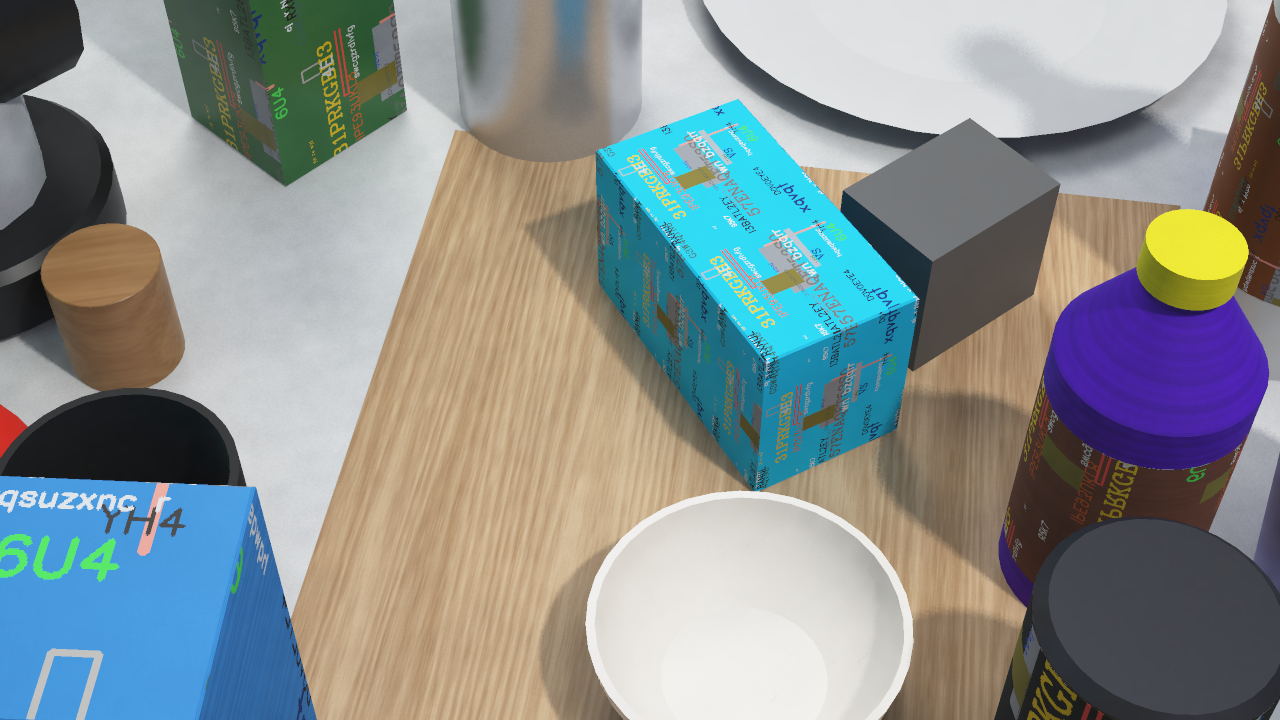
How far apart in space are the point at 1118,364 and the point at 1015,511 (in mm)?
95

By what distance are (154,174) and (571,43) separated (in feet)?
0.649

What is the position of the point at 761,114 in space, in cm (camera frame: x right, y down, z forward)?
(5.6, -11.3, 81.4)

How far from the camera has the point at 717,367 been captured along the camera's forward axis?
0.654m

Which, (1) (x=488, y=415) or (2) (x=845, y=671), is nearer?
(2) (x=845, y=671)

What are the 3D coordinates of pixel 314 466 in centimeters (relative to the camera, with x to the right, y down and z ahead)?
(-12.4, 4.1, 67.7)

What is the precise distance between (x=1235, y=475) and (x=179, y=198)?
455mm

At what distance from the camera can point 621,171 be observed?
26.63 inches

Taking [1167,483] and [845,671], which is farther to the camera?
[845,671]

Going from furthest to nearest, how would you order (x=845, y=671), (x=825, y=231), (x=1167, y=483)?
(x=825, y=231)
(x=845, y=671)
(x=1167, y=483)

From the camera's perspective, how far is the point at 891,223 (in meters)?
0.676

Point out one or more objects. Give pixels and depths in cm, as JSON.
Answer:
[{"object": "bowl", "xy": [748, 615], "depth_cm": 62.7}, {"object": "block", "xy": [957, 230], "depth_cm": 67.3}]

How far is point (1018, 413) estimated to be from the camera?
2.279 ft

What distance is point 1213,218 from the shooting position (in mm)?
534

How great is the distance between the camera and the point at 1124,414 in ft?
1.783

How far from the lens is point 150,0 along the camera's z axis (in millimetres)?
869

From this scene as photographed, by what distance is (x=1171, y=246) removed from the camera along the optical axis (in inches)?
20.71

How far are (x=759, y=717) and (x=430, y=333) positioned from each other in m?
0.219
